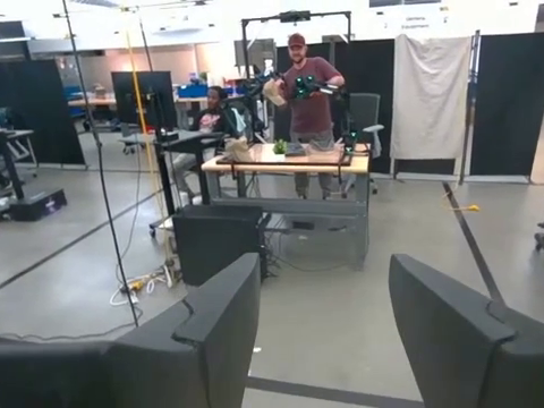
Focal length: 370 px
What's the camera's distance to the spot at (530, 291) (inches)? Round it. 105 inches
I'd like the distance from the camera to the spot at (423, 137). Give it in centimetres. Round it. 457 centimetres
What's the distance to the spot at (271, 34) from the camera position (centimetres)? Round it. 377 centimetres
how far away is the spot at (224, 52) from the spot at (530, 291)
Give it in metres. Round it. 4.24 metres
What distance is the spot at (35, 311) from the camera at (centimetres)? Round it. 264 centimetres
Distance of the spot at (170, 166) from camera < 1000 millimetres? nope
